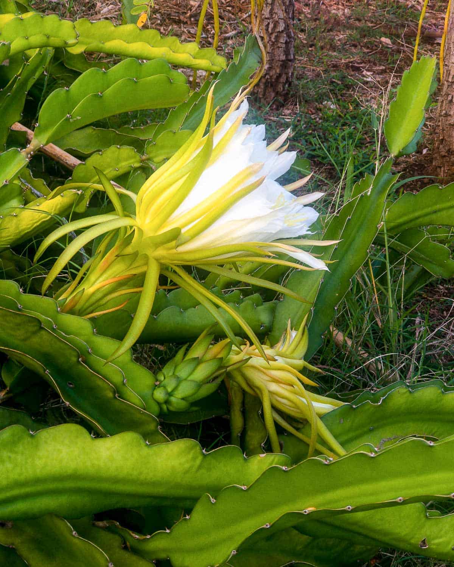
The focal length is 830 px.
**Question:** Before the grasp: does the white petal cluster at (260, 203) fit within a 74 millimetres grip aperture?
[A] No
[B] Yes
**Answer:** A

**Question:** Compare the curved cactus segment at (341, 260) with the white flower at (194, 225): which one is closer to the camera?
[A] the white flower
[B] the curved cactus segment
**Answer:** A

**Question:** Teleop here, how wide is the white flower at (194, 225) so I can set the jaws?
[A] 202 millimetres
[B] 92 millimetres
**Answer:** A

